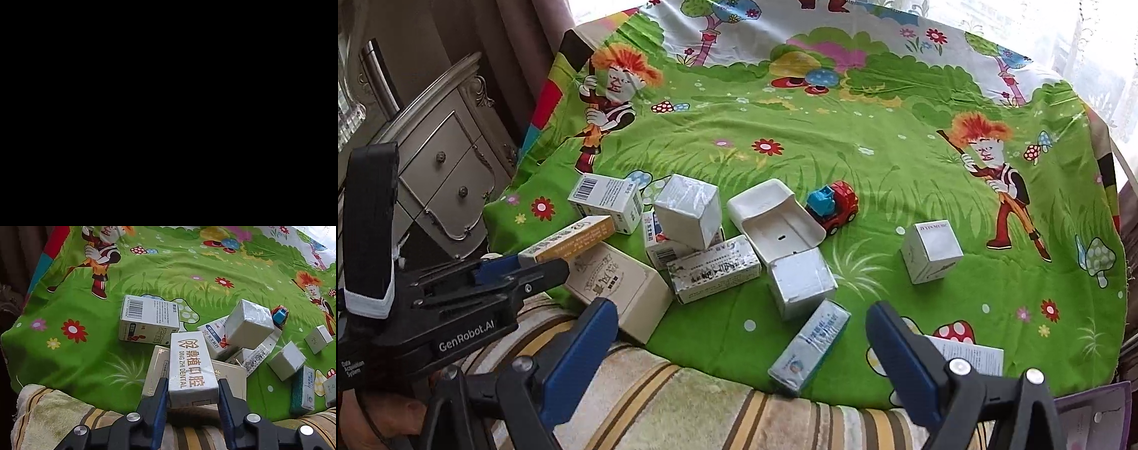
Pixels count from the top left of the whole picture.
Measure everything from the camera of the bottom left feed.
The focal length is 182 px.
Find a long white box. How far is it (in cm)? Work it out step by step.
Position in the image: (192, 367)
Endpoints: (169, 370), (213, 368)
Span in the image = sqrt((213 - 169)^2 + (370 - 368)^2) = 44 px
True span ≈ 3.0 cm
Distance = focal length * true span / span in the image = 182 * 3.0 / 44 = 12.4 cm
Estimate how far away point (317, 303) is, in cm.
44.2
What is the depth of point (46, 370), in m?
0.151
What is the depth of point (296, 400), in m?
0.213
